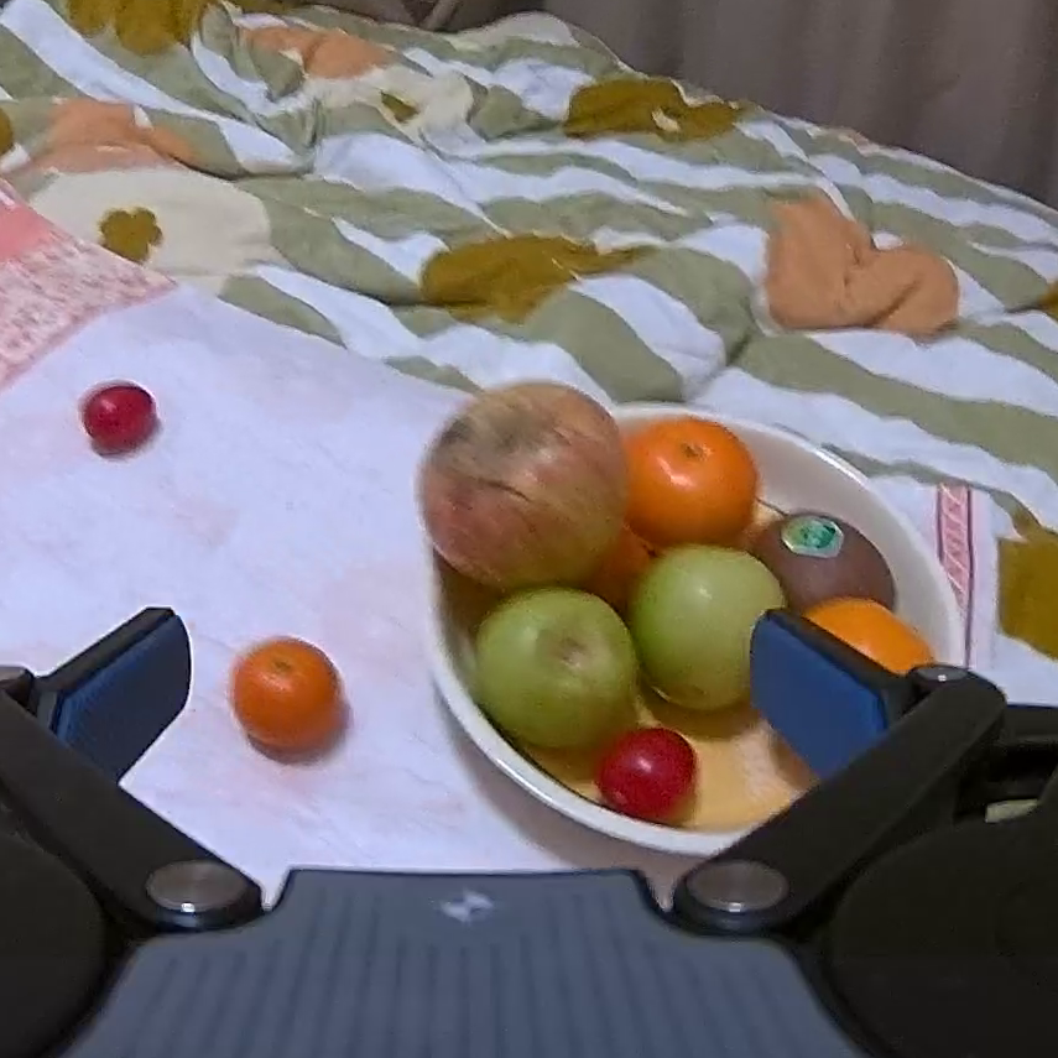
> closer to camera: the bowl or the stickered kiwi? Return JSON.
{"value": "bowl"}
> how far is it the big apple at (x=526, y=485) to the bowl at (x=516, y=760)
I need it in centimetres. Return JSON.
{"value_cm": 8.4}
> For this image, determine the depth of the small red fruit. I need it in centimetres. Return JSON.
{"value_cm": 26.2}
